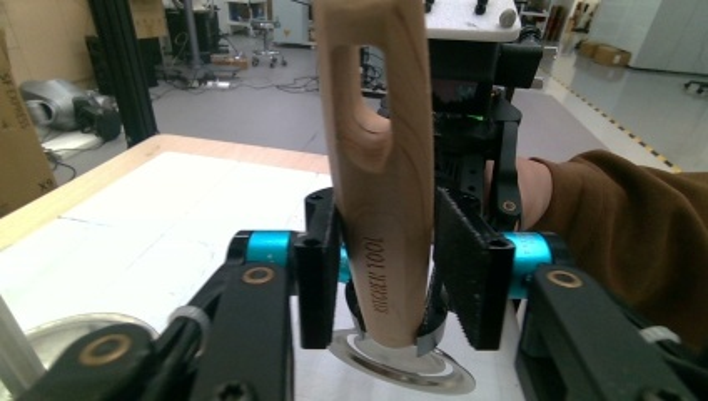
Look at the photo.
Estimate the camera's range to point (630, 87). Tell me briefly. The scene depth at point (630, 87) is 385cm.
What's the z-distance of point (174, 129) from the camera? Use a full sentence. From where the picture was taken, point (174, 129) is about 224cm away.
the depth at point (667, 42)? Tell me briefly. The distance from the camera to point (667, 42) is 387cm.
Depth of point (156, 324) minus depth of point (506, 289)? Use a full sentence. From the camera, point (156, 324) is more distant than point (506, 289) by 23cm.
